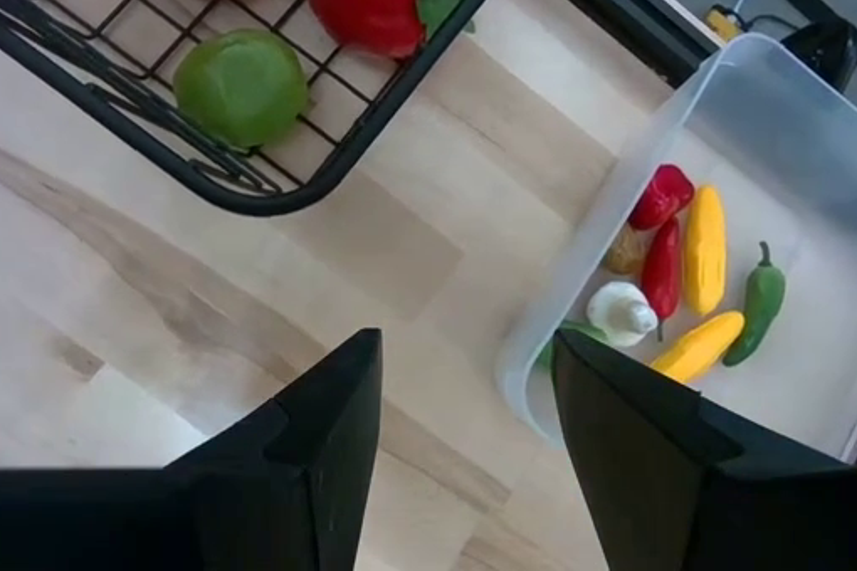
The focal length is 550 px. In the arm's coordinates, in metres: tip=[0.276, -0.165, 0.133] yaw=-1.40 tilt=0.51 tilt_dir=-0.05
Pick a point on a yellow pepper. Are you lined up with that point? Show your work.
Yellow pepper: at (706, 229)
Going straight down, the gripper lands at: (412, 348)
Gap right in the image ~ 0.142 m
Gap up in the image ~ 0.057 m
Image right, in the arm's axes = (cos(yaw), sin(yaw)) = (cos(-1.40), sin(-1.40)) = (0.170, -0.985)
Image up, in the arm's axes = (-sin(yaw), cos(yaw)) = (0.985, 0.170)
Move = gap right * image right + gap up * image up = 0.142 * (0.170, -0.985) + 0.057 * (0.985, 0.170) = (0.080, -0.130) m
Target = tip + move = (0.276, -0.165) + (0.080, -0.130) = (0.356, -0.295) m
Length of the move = sqrt(0.080**2 + (-0.130)**2) = 0.153 m
Lined up (within 0.02 m)? 0.153 >= 0.02, so no
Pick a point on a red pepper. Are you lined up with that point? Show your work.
Red pepper: at (669, 192)
Going straight down, the gripper lands at: (412, 348)
Gap right in the image ~ 0.117 m
Gap up in the image ~ 0.072 m
Image right, in the arm's axes = (cos(yaw), sin(yaw)) = (cos(-1.40), sin(-1.40)) = (0.170, -0.985)
Image up, in the arm's axes = (-sin(yaw), cos(yaw)) = (0.985, 0.170)
Move = gap right * image right + gap up * image up = 0.117 * (0.170, -0.985) + 0.072 * (0.985, 0.170) = (0.091, -0.103) m
Target = tip + move = (0.276, -0.165) + (0.091, -0.103) = (0.367, -0.268) m
Length of the move = sqrt(0.091**2 + (-0.103)**2) = 0.137 m
Lined up (within 0.02 m)? 0.137 >= 0.02, so no
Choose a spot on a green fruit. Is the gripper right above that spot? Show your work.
Green fruit: at (239, 78)
Going straight down, the gripper lands at: (412, 348)
Gap right in the image ~ -0.072 m
Gap up in the image ~ 0.103 m
Image right, in the arm's axes = (cos(yaw), sin(yaw)) = (cos(-1.40), sin(-1.40)) = (0.170, -0.985)
Image up, in the arm's axes = (-sin(yaw), cos(yaw)) = (0.985, 0.170)
Move = gap right * image right + gap up * image up = -0.072 * (0.170, -0.985) + 0.103 * (0.985, 0.170) = (0.089, 0.088) m
Target = tip + move = (0.276, -0.165) + (0.089, 0.088) = (0.365, -0.077) m
Length of the move = sqrt(0.089**2 + 0.088**2) = 0.125 m
Lined up (within 0.02 m)? 0.125 >= 0.02, so no
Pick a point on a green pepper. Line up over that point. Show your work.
Green pepper: at (765, 286)
Going straight down, the gripper lands at: (412, 348)
Gap right in the image ~ 0.174 m
Gap up in the image ~ 0.030 m
Image right, in the arm's axes = (cos(yaw), sin(yaw)) = (cos(-1.40), sin(-1.40)) = (0.170, -0.985)
Image up, in the arm's axes = (-sin(yaw), cos(yaw)) = (0.985, 0.170)
Move = gap right * image right + gap up * image up = 0.174 * (0.170, -0.985) + 0.030 * (0.985, 0.170) = (0.059, -0.166) m
Target = tip + move = (0.276, -0.165) + (0.059, -0.166) = (0.335, -0.331) m
Length of the move = sqrt(0.059**2 + (-0.166)**2) = 0.176 m
Lined up already (within 0.02 m)? 0.176 >= 0.02, so no
